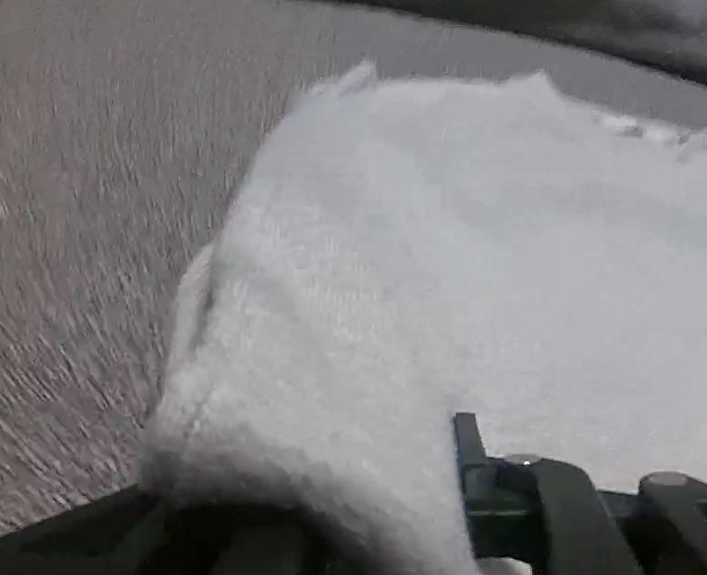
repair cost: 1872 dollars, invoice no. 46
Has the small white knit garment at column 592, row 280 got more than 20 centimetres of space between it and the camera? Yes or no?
yes
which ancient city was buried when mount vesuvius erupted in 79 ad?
pompeii was buried by the eruption, along with nearby herculaneum.
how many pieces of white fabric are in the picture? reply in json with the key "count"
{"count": 1}
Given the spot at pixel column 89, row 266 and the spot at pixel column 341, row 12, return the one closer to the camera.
spot at pixel column 89, row 266
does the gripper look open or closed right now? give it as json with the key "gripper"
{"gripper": "open"}
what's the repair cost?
1872 dollars
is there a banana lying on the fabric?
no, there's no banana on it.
